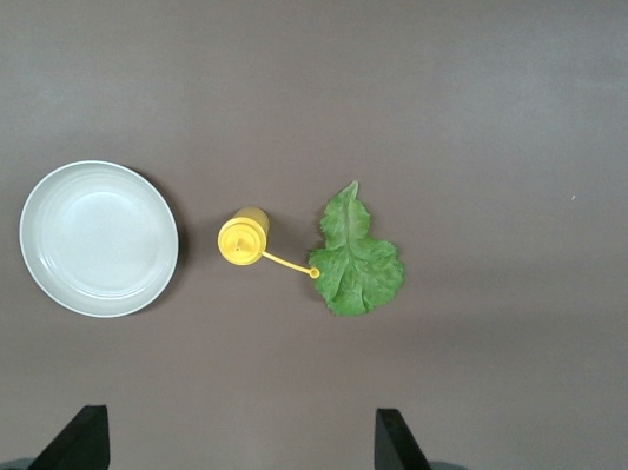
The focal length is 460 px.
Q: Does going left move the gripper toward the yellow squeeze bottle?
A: yes
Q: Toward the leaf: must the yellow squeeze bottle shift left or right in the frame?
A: right
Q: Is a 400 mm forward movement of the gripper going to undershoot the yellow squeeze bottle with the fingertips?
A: no
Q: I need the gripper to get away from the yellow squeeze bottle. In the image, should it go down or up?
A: down
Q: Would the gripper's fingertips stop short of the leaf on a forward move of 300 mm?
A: yes
